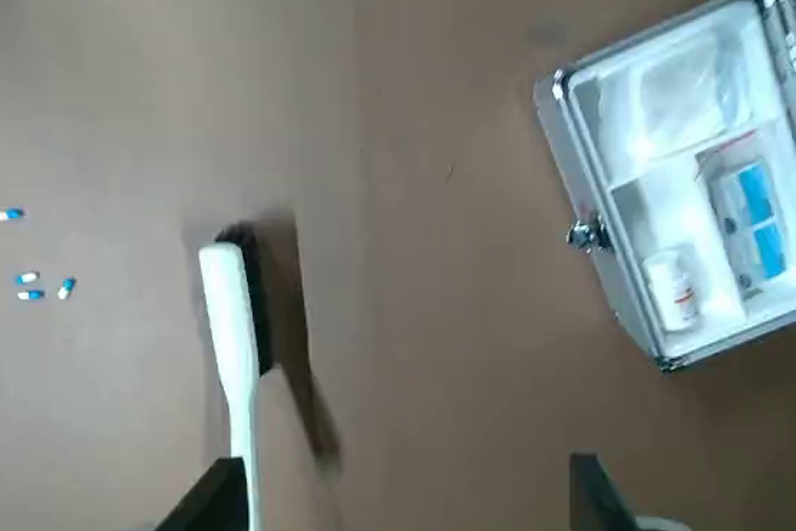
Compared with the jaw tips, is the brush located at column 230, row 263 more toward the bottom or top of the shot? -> top
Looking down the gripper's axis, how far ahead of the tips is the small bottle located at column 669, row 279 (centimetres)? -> 28.1
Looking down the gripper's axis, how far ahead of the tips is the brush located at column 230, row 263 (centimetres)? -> 33.3
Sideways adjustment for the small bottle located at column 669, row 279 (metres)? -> 0.183 right
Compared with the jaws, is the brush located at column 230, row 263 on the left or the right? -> left
